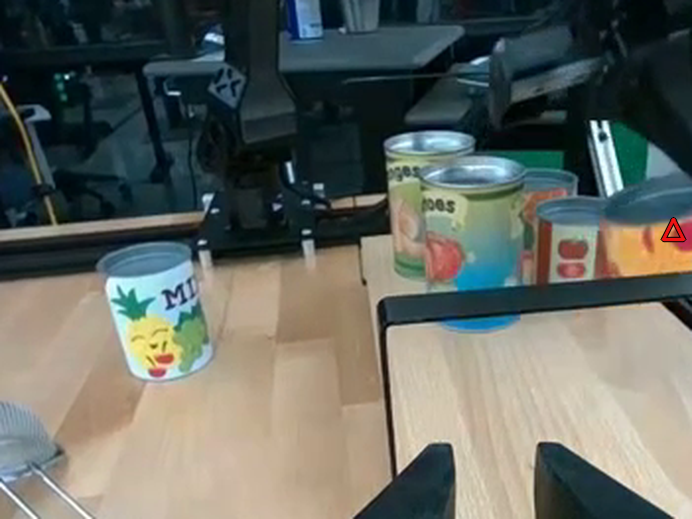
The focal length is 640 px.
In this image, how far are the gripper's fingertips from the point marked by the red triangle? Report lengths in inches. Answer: Approximately 8.5 inches
